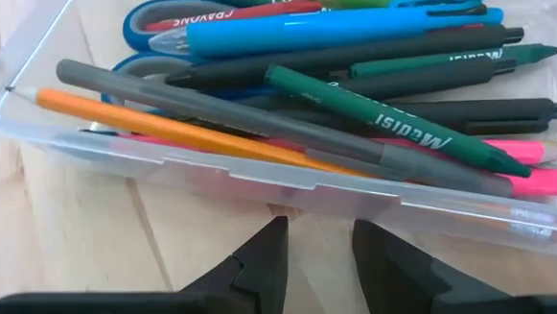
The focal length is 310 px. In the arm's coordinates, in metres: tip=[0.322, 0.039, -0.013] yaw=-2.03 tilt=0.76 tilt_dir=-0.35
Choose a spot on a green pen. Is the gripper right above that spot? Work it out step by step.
Green pen: at (431, 135)
Spot straight below the gripper: (324, 233)
Offset right in the image: about 0.037 m
Offset up in the image: about 0.027 m
Image right, in the arm's axes = (cos(yaw), sin(yaw)) = (cos(-2.03), sin(-2.03)) = (-0.443, -0.896)
Image up, in the arm's axes = (-sin(yaw), cos(yaw)) = (0.896, -0.443)
Move = offset right * image right + offset up * image up = 0.037 * (-0.443, -0.896) + 0.027 * (0.896, -0.443) = (0.008, -0.045) m
New position = tip + move = (0.322, 0.039) + (0.008, -0.045) = (0.330, -0.006) m
Distance to move = sqrt(0.008^2 + (-0.045)^2) = 0.046 m
Lined up (within 0.02 m)? 0.046 >= 0.02, so no
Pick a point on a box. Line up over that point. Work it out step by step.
Box: at (551, 225)
Spot straight below the gripper: (324, 233)
Offset right in the image: about 0.076 m
Offset up in the image: about 0.000 m
Image right, in the arm's axes = (cos(yaw), sin(yaw)) = (cos(-2.03), sin(-2.03)) = (-0.443, -0.896)
Image up, in the arm's axes = (-sin(yaw), cos(yaw)) = (0.896, -0.443)
Move = offset right * image right + offset up * image up = 0.076 * (-0.443, -0.896) + 0.000 * (0.896, -0.443) = (-0.034, -0.068) m
New position = tip + move = (0.322, 0.039) + (-0.034, -0.068) = (0.288, -0.029) m
Distance to move = sqrt((-0.034)^2 + (-0.068)^2) = 0.076 m
Lined up already (within 0.02 m)? 0.076 >= 0.02, so no
